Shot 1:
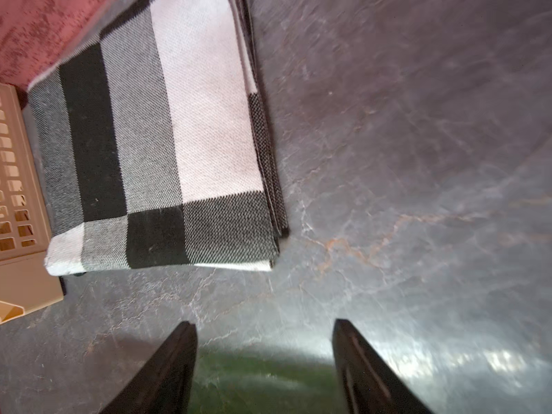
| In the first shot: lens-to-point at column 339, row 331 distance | 8.9 cm |
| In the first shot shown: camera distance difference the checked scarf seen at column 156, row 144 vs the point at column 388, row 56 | 5.8 cm |
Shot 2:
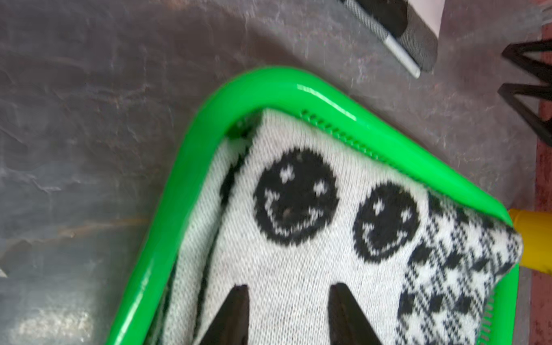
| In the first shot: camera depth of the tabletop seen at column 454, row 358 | 15.6 cm |
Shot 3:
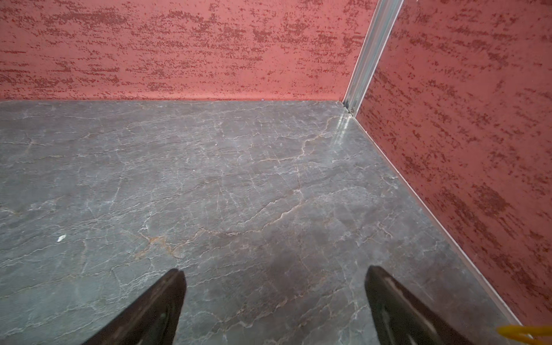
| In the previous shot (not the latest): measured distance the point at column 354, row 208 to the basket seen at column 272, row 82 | 10.4 cm |
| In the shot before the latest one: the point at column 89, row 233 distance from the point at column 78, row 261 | 1.8 cm |
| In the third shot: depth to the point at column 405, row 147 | 37.6 cm |
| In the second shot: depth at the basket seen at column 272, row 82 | 15.9 cm |
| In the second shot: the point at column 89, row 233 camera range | 20.6 cm |
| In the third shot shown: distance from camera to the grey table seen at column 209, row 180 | 28.3 cm |
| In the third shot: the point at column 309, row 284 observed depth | 20.2 cm |
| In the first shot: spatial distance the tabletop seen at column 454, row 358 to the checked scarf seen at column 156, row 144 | 27.4 cm |
